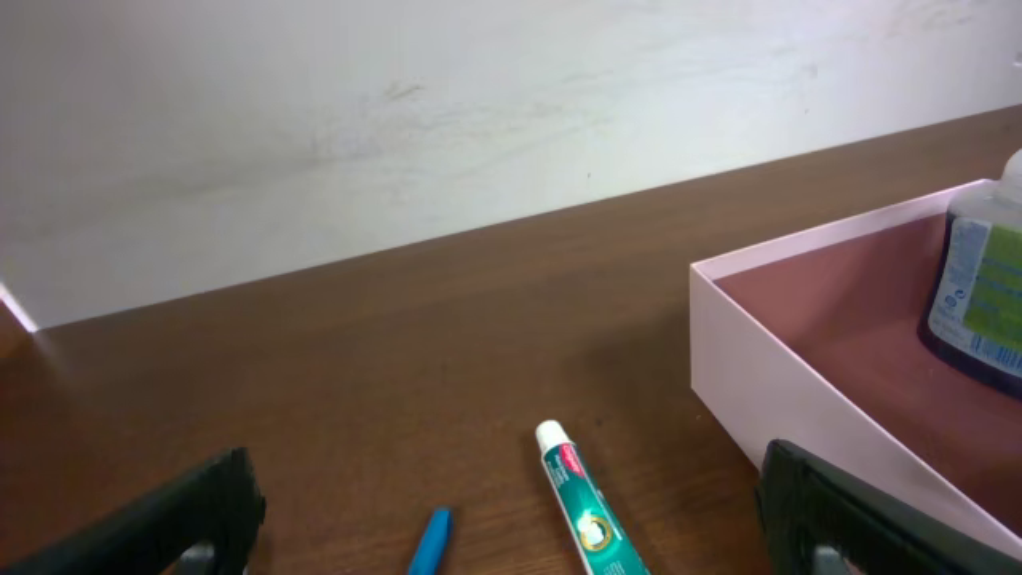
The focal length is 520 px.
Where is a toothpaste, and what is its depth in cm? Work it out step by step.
Position in the image: (594, 527)
Endpoints: (565, 515), (601, 494)
Span in the image = √((601 - 565)² + (515 - 494)²) = 42 px
Real span ≈ 2.0 cm
Distance from the camera = focal length · real span / span in the image = 520 · 2.0 / 42 = 24.8 cm
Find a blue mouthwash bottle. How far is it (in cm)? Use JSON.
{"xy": [970, 326], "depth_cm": 28.4}
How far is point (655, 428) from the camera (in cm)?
31.2
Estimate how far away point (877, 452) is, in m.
0.179
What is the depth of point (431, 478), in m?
0.311
